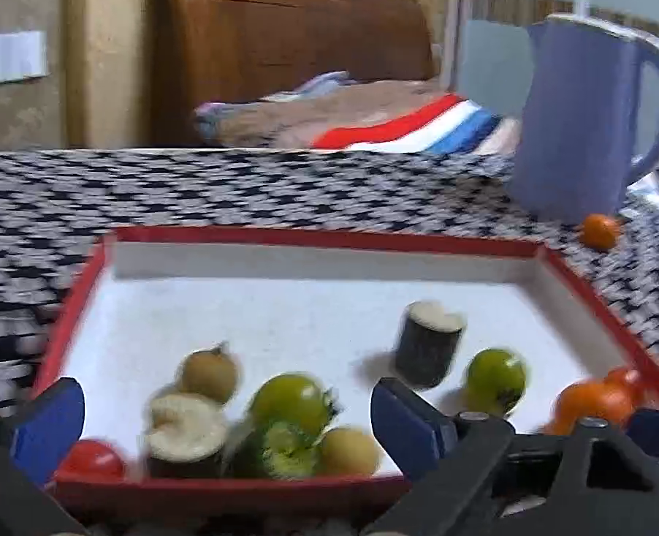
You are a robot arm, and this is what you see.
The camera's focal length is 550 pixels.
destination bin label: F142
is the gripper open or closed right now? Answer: the gripper is open.
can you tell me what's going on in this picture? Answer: a gripper is reaching over a white tray with a red rim that holds small round fruits and some dark cut pieces, on a table with a black and white patterned cloth and a jug behind.
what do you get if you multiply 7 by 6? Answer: 7 times 6 is 42.
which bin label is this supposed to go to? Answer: bin F142
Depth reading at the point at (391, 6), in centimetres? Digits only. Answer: 222.5
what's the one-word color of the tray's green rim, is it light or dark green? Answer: red
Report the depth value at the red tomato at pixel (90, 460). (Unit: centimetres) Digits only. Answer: 18.4
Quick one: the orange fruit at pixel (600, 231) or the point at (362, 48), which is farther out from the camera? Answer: point at (362, 48)
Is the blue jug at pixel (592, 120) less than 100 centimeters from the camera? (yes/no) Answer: yes
